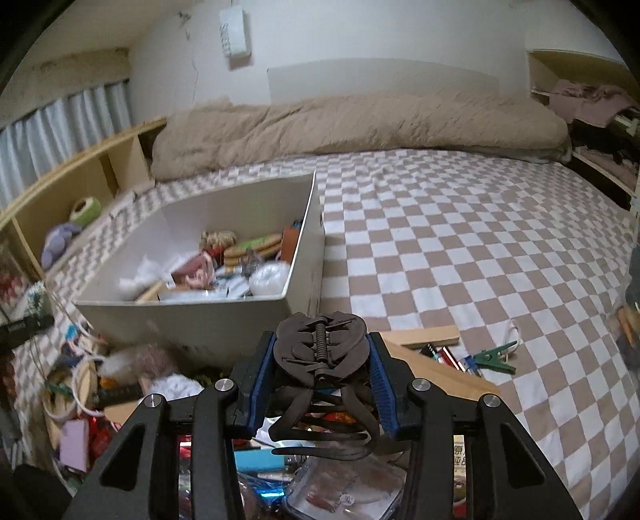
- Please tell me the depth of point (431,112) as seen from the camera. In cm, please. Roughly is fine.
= 67
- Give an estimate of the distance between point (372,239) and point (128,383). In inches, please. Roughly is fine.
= 16
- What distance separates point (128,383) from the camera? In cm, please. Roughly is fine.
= 19
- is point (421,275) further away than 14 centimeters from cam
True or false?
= True.
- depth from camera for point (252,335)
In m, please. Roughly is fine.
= 0.18
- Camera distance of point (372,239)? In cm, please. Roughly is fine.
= 39
